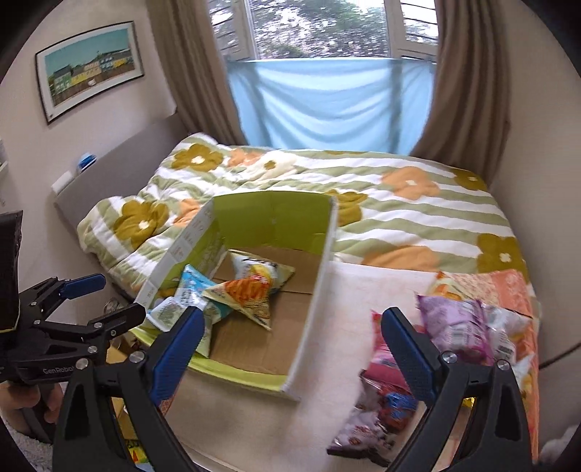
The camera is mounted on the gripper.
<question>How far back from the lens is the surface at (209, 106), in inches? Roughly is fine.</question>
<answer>47 inches.</answer>
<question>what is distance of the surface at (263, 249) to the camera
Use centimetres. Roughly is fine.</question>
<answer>45 centimetres.</answer>
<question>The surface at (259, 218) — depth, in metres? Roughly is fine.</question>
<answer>0.42 metres.</answer>
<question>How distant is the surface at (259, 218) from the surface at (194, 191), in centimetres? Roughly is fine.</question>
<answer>68 centimetres.</answer>
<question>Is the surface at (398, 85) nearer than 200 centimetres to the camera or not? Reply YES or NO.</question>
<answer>YES.</answer>
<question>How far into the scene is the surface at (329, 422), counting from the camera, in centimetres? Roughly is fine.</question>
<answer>23 centimetres.</answer>
